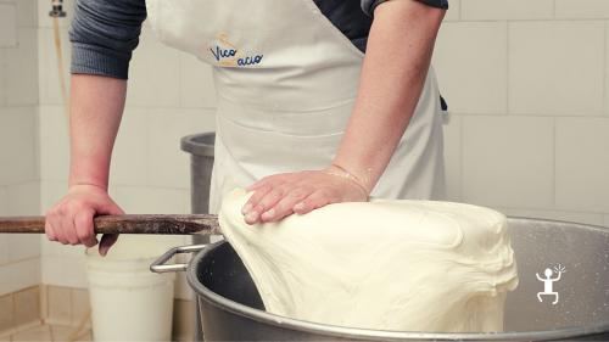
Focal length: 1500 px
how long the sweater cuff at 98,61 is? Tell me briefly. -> It comes to about 11 centimeters.
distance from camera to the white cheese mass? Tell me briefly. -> Somewhere near 214 centimeters.
